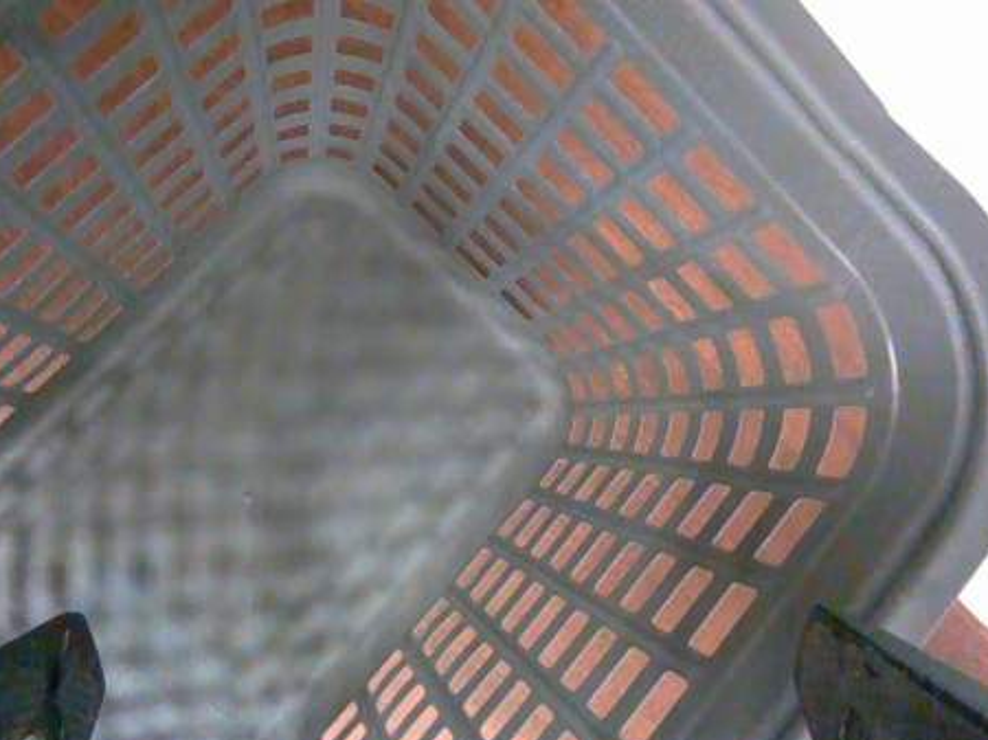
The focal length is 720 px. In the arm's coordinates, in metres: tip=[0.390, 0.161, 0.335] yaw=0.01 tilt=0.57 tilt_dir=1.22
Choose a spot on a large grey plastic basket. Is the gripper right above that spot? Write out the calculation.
Large grey plastic basket: pixel (444, 418)
Where the gripper would land: (327, 496)
Gap right in the picture: about 0.067 m
Gap up in the picture: about 0.044 m
Picture right, in the arm's axes = (cos(yaw), sin(yaw)) = (cos(0.01), sin(0.01)) = (1.000, 0.010)
Picture up, in the arm's axes = (-sin(yaw), cos(yaw)) = (-0.010, 1.000)
Move = gap right * picture right + gap up * picture up = 0.067 * (1.000, 0.010) + 0.044 * (-0.010, 1.000) = (0.067, 0.045) m
New position = tip + move = (0.390, 0.161) + (0.067, 0.045) = (0.457, 0.206) m
Distance to move = sqrt(0.067^2 + 0.045^2) = 0.081 m
Lined up (within 0.02 m)? 0.081 >= 0.02, so no
